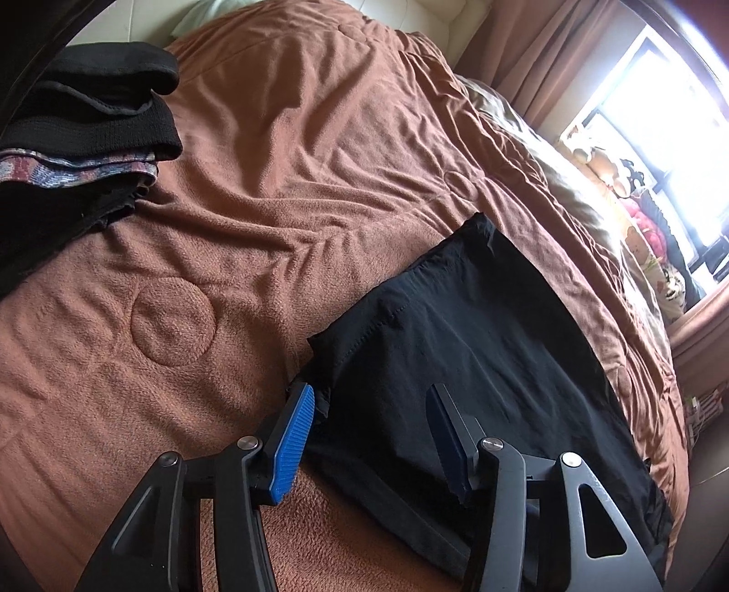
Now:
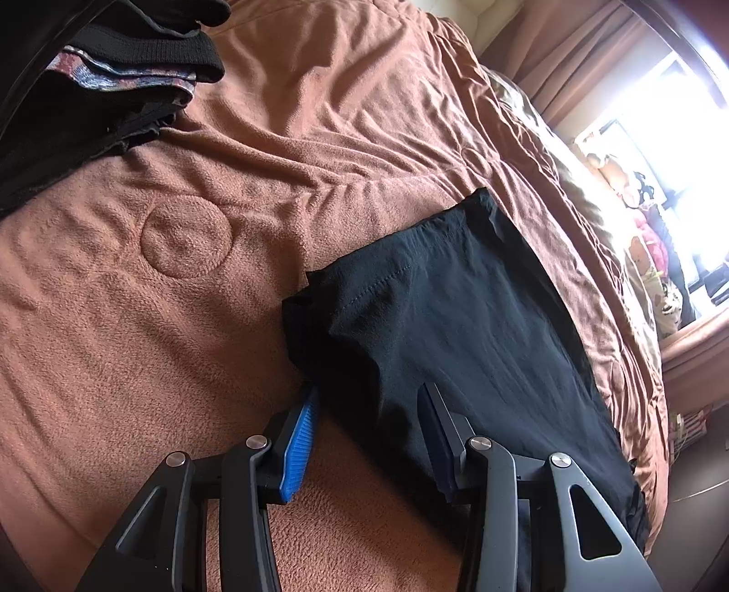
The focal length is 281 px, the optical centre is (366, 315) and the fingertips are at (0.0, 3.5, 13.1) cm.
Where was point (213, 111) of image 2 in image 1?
[185, 174]
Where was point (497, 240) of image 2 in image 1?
[496, 265]
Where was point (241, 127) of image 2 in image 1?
[214, 192]
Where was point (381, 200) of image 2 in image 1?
[362, 252]
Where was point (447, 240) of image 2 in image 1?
[447, 275]
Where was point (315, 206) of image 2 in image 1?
[293, 272]
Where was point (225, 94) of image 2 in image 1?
[197, 152]
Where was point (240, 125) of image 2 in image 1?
[213, 189]
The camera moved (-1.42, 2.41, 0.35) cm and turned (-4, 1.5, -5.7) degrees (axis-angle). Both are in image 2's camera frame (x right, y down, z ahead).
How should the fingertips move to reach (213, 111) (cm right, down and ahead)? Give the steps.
In image 1: (185, 174)
Lens distortion: too large to triangulate
Depth ≈ 15.5 cm
Right of the camera ≈ -12.3 cm
Down from the camera ≈ -16.4 cm
Offset = (right, down, depth) - fingertips = (-12.3, -16.4, 15.5) - (0.0, 3.5, 13.1) = (-12.3, -19.9, 2.4) cm
Between the fingers? no
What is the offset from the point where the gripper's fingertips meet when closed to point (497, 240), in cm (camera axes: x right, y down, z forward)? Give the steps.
In image 1: (496, 265)
Lens distortion: too large to triangulate
Depth ≈ 22.2 cm
Right of the camera ≈ 11.6 cm
Down from the camera ≈ -6.6 cm
Offset = (right, down, depth) - fingertips = (11.6, -6.6, 22.2) - (0.0, 3.5, 13.1) = (11.6, -10.1, 9.1) cm
Between the fingers? no
